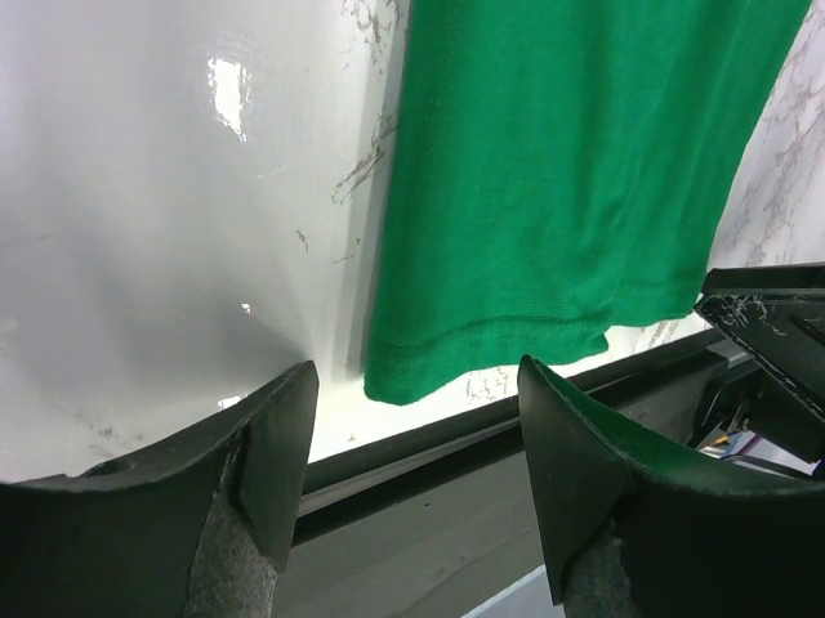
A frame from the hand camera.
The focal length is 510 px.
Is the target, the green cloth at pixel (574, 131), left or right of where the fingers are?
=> right
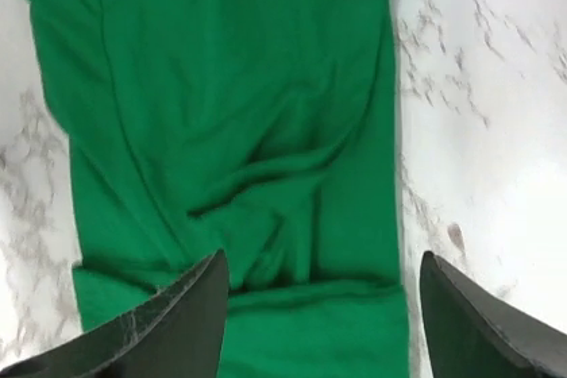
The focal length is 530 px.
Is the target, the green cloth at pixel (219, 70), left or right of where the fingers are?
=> left
